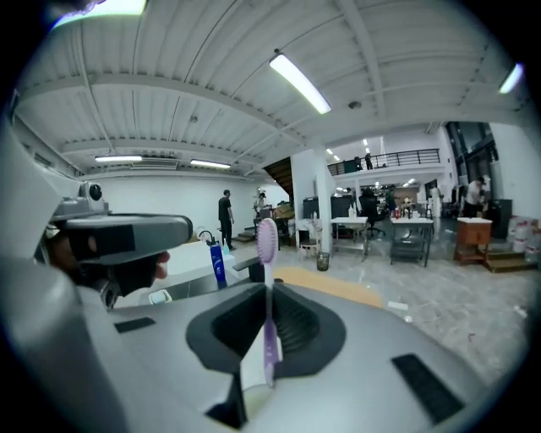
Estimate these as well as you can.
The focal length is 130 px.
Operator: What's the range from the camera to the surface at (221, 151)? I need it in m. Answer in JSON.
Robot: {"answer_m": 3.118}
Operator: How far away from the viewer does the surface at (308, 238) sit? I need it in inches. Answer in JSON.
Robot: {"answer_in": 107.6}
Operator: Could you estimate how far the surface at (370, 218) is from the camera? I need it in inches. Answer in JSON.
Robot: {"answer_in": 105.5}
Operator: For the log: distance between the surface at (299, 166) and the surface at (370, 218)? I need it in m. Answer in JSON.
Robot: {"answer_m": 2.478}
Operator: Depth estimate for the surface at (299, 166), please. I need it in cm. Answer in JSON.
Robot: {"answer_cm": 372.3}
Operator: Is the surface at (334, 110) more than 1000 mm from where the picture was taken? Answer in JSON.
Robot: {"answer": true}
